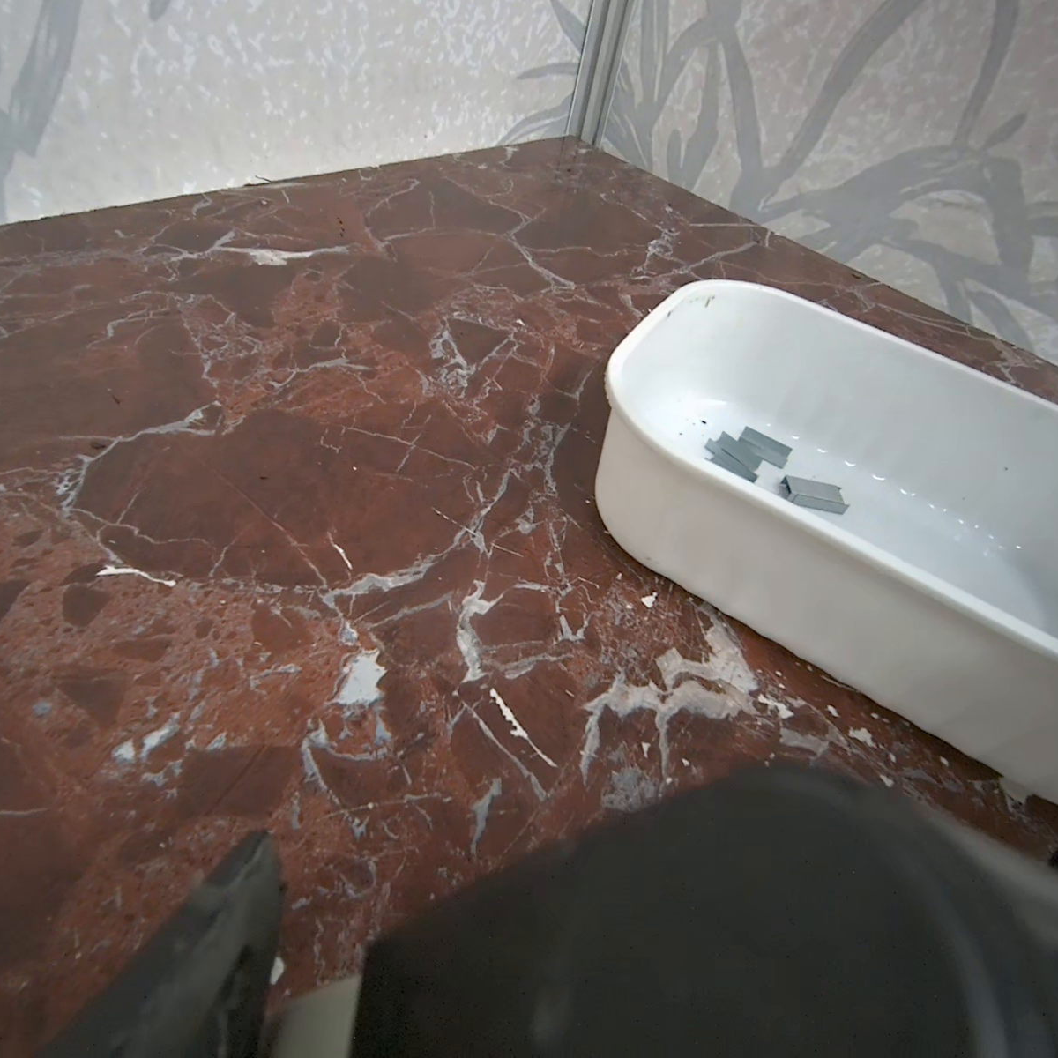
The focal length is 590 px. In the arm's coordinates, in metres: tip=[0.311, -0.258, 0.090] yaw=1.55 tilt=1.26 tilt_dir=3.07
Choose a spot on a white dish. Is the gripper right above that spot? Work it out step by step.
White dish: pixel (1039, 589)
Spot straight below the gripper: (436, 985)
Gap right in the picture ~ 0.278 m
Gap up in the picture ~ 0.147 m
Picture right, in the arm's axes = (cos(yaw), sin(yaw)) = (cos(1.55), sin(1.55)) = (0.021, 1.000)
Picture up, in the arm's axes = (-sin(yaw), cos(yaw)) = (-1.000, 0.021)
Move = gap right * picture right + gap up * picture up = 0.278 * (0.021, 1.000) + 0.147 * (-1.000, 0.021) = (-0.141, 0.281) m
Goal = tip + move = (0.311, -0.258) + (-0.141, 0.281) = (0.170, 0.023) m
Length of the move = sqrt((-0.141)**2 + 0.281**2) = 0.314 m
Lined up (within 0.02 m)? 0.314 >= 0.02, so no
